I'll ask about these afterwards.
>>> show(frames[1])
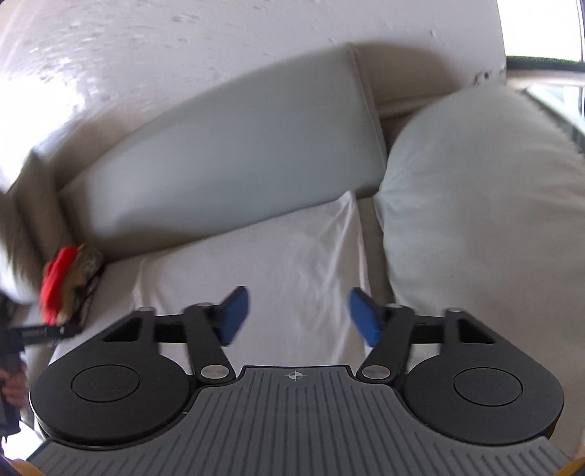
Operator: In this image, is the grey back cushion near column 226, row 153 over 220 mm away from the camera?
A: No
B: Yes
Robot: B
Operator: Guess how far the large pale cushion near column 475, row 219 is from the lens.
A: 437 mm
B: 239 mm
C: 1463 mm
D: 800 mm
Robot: B
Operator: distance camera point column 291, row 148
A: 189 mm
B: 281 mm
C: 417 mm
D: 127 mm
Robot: C
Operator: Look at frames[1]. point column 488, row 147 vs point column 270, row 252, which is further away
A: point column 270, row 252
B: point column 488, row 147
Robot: A
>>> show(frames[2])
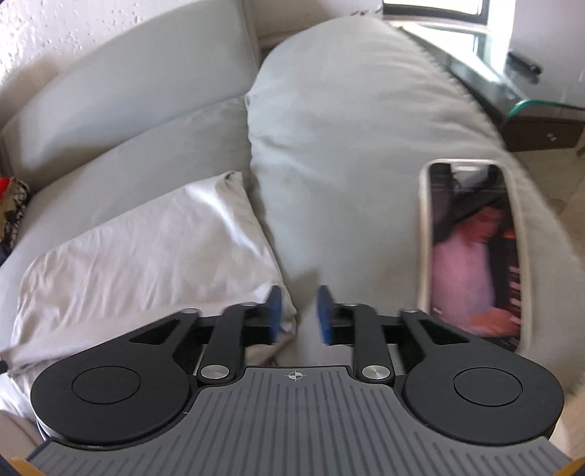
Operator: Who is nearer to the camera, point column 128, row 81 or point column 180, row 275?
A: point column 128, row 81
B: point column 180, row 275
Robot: B
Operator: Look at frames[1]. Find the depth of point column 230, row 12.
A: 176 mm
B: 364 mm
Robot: B
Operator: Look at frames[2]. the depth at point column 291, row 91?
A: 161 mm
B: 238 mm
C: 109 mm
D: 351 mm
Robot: D
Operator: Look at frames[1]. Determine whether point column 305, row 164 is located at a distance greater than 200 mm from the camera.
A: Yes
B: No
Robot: A
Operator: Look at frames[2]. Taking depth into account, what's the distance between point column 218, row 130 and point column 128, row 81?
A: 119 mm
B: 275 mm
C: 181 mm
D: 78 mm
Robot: B
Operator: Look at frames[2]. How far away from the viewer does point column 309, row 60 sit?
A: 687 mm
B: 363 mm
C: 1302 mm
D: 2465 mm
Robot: B
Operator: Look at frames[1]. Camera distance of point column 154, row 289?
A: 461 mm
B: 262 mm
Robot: A
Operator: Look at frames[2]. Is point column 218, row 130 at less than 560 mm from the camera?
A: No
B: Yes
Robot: B
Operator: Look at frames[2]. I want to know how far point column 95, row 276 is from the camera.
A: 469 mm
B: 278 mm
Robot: B
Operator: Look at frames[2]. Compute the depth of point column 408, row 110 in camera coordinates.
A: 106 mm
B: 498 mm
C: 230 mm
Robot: C
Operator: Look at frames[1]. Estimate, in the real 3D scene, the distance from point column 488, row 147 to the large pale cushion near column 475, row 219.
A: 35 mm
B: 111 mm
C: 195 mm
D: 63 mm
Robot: B
